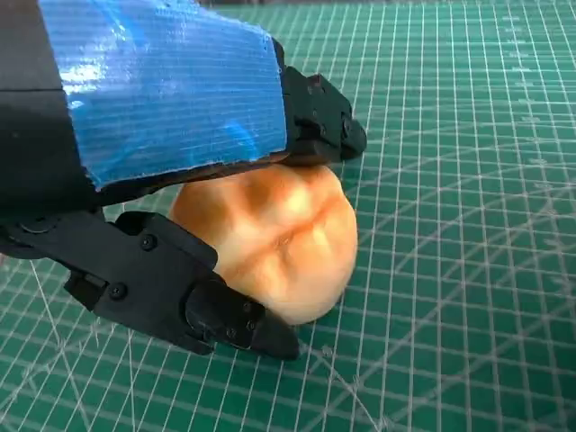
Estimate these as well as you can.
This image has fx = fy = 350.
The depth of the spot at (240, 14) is 29cm.
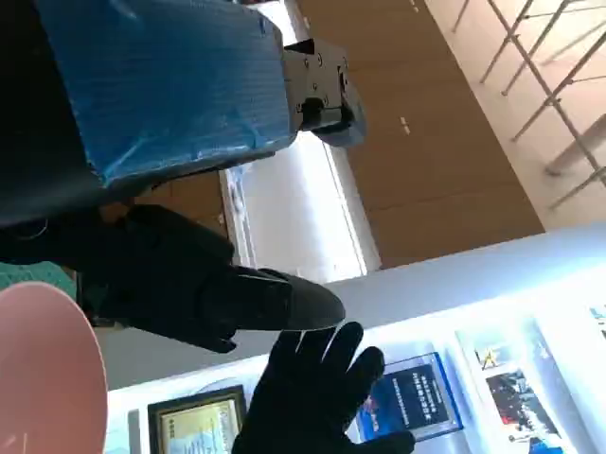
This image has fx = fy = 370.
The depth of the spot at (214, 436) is 95cm.
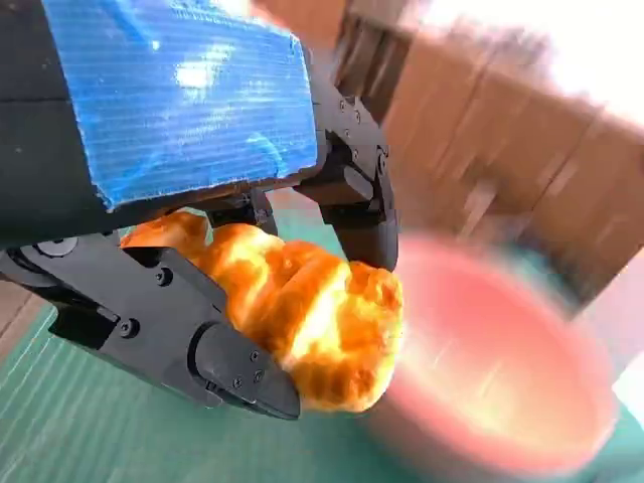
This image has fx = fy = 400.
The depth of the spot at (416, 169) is 234cm.
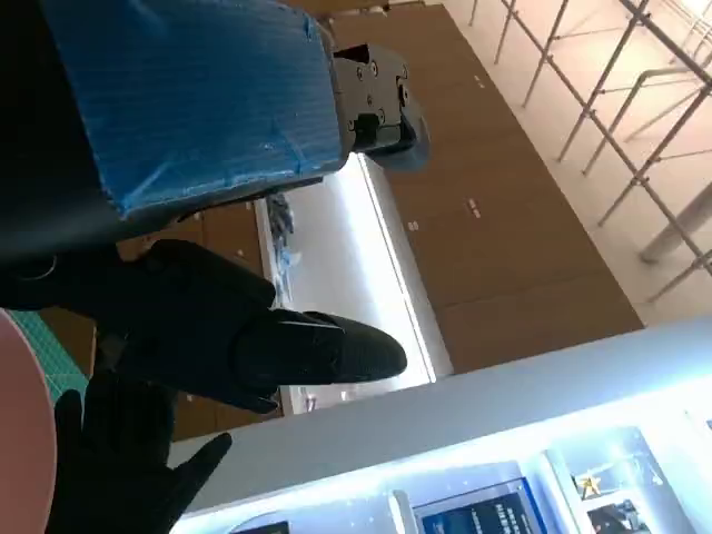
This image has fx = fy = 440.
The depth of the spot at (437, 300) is 183cm.
